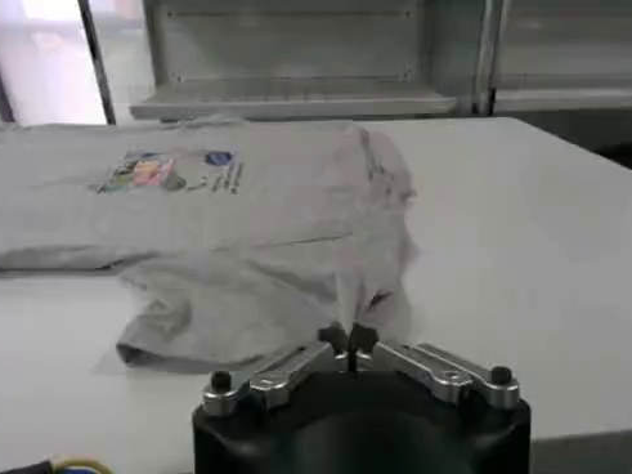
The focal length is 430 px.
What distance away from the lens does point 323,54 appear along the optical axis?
149.4 cm

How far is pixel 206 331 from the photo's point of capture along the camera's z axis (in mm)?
230

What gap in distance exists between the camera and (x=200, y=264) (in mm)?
286

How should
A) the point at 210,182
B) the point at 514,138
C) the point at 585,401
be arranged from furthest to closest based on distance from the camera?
1. the point at 514,138
2. the point at 210,182
3. the point at 585,401

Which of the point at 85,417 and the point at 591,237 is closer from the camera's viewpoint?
the point at 85,417

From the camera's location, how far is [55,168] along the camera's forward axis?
49.6 cm

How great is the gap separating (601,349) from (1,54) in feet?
7.00

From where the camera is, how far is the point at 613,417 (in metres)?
0.17

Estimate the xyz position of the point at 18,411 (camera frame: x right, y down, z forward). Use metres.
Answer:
(-0.131, 0.077, 0.191)

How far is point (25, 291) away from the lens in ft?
0.91

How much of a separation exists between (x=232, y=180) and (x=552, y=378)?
34.3cm

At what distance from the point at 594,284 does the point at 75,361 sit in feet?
0.99

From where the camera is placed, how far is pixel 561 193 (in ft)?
1.31

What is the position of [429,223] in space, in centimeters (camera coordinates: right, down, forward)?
(9.4, -1.1, 34.8)

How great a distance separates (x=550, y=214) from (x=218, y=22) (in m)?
1.39

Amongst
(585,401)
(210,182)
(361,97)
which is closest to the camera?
(585,401)

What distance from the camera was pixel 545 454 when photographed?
0.557 feet

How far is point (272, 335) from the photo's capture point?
22.6 cm

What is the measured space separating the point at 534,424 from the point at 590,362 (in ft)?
0.18

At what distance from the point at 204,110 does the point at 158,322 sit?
103.7 cm

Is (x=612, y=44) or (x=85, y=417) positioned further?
(x=612, y=44)

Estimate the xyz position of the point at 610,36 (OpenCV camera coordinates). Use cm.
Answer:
(107.4, -72.8, 149.7)

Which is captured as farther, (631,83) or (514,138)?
(631,83)
